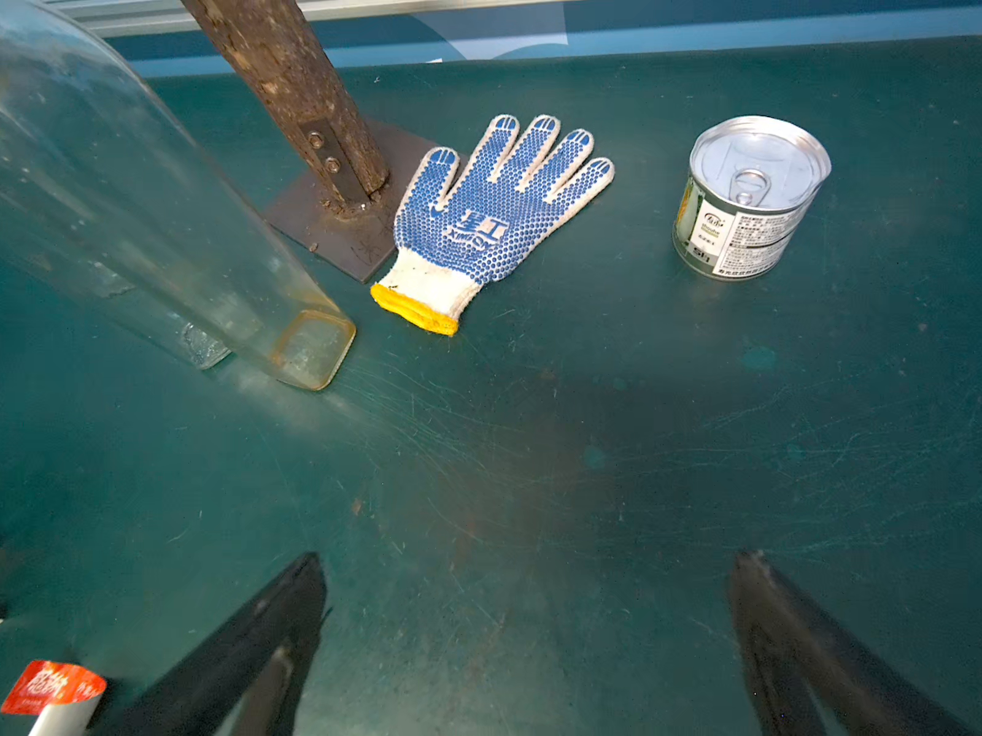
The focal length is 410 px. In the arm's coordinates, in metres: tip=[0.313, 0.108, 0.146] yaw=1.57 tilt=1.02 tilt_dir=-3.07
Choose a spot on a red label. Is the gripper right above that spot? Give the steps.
Red label: pixel (51, 683)
Spot straight below the gripper: (551, 600)
Error right in the picture ≈ -0.254 m
Error up in the picture ≈ -0.035 m
Picture right, in the arm's axes = (cos(yaw), sin(yaw)) = (cos(1.57), sin(1.57)) = (0.001, 1.000)
Picture up, in the arm's axes = (-sin(yaw), cos(yaw)) = (-1.000, 0.001)
Move = error right · picture right + error up · picture up = -0.254 · (0.001, 1.000) + (-0.035) · (-1.000, 0.001) = (0.035, -0.254) m
Goal = tip + move = (0.313, 0.108) + (0.035, -0.254) = (0.348, -0.146) m
Distance to move = √(0.035² + (-0.254)²) = 0.256 m
Lined up (within 0.02 m)? 0.256 ≥ 0.02, so no
